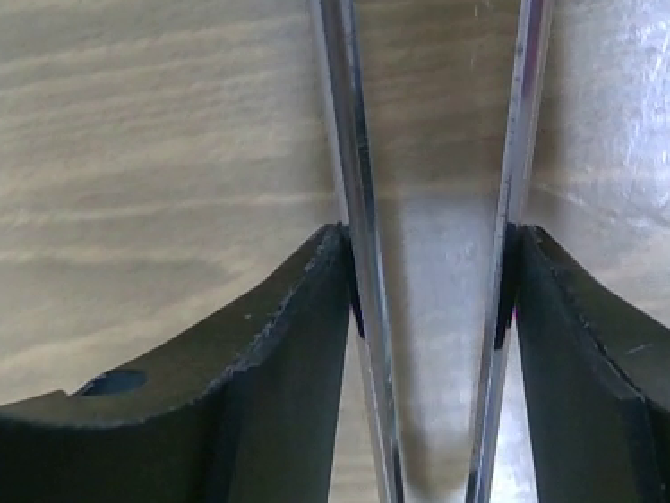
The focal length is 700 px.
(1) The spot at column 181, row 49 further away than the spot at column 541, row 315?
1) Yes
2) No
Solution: 1)
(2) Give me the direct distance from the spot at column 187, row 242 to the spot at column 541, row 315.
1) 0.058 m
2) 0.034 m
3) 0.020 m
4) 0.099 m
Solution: 4)
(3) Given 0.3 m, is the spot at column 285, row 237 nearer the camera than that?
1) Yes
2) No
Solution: 1)
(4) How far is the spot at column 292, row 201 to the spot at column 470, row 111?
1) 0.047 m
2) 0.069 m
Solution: 1)
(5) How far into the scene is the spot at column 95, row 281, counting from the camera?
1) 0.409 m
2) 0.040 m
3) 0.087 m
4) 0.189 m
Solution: 4)
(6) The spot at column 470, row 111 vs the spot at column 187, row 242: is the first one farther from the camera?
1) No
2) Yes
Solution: 1)
